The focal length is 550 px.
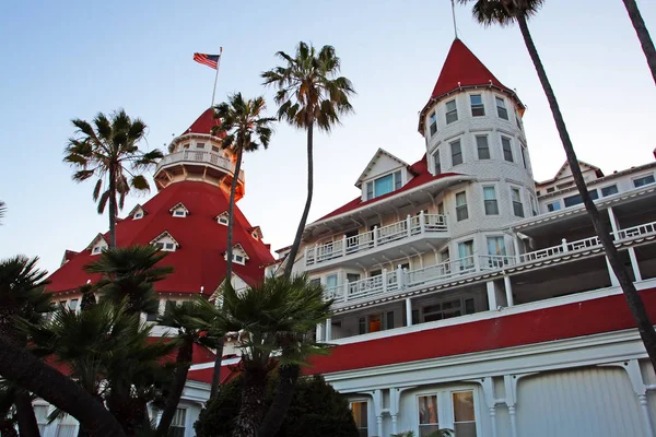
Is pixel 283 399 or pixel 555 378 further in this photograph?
pixel 555 378

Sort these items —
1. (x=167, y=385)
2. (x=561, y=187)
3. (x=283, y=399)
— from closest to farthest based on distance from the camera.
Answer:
1. (x=283, y=399)
2. (x=167, y=385)
3. (x=561, y=187)

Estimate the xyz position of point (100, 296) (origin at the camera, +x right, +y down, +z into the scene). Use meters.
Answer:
(-7.97, 2.73, 19.19)

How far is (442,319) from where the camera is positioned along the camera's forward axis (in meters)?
24.2

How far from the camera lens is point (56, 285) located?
142 ft

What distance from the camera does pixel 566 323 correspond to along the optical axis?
1798 centimetres

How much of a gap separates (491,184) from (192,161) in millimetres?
36653

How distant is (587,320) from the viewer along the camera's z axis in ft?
57.8

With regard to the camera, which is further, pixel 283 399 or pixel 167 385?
pixel 167 385

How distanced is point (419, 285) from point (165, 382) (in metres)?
11.7

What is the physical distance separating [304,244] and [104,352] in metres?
22.8

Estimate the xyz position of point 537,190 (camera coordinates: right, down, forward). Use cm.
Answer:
(1228, -164, 3222)

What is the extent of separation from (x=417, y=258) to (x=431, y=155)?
697cm

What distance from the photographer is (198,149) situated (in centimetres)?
5884

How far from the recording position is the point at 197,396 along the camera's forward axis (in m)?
25.6

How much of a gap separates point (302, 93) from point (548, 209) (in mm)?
14888

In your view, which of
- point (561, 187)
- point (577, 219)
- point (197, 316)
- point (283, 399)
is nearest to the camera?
point (283, 399)

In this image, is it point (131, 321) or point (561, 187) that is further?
point (561, 187)

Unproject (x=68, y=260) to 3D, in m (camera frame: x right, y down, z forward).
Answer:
(-23.41, 3.79, 49.50)

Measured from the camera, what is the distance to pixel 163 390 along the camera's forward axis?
19.3m

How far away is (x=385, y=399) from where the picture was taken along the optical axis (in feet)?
67.1

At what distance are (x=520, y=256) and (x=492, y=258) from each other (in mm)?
1221

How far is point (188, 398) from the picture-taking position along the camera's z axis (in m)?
25.2
